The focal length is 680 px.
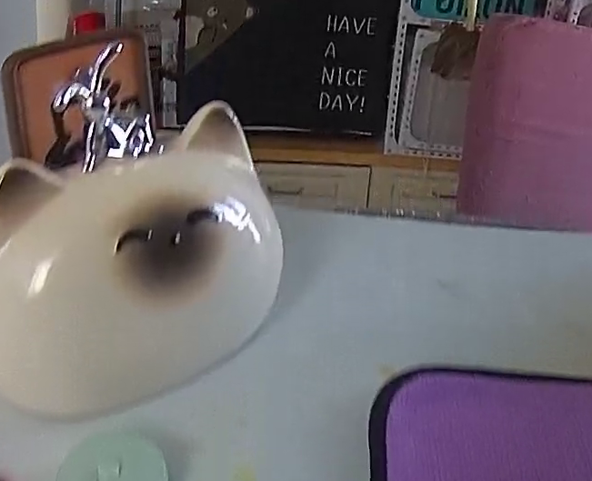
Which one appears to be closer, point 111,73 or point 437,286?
point 111,73

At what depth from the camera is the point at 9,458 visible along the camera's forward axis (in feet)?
0.93

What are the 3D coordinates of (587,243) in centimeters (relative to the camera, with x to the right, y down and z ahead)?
(21.2, -0.4, 47.1)

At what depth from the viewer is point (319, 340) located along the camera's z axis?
358 mm

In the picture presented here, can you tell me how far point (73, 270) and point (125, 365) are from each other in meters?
0.05

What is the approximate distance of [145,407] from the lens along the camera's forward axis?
1.026ft

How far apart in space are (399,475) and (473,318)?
0.14 metres

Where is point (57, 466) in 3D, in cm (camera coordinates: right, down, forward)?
(-11.0, 9.2, 27.9)

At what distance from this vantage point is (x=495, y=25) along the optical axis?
1.53 metres

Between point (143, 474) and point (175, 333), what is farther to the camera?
point (175, 333)

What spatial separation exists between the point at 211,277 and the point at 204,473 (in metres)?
0.09

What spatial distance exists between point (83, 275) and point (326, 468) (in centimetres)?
13.4

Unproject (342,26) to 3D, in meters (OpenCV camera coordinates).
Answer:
(0.099, -0.590, 1.803)

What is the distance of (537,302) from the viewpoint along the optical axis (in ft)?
1.30

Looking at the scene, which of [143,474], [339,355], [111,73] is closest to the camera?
[143,474]

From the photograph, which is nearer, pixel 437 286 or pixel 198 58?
pixel 437 286

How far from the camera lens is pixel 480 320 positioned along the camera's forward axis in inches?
14.84

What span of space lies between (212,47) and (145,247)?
5.591 feet

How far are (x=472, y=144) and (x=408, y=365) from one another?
4.593 feet

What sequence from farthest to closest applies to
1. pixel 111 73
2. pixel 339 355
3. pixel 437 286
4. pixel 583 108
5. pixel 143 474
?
1. pixel 583 108
2. pixel 437 286
3. pixel 339 355
4. pixel 111 73
5. pixel 143 474

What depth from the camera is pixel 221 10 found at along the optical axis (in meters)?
1.84

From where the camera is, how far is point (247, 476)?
274 mm

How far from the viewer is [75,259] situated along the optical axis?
28.1cm
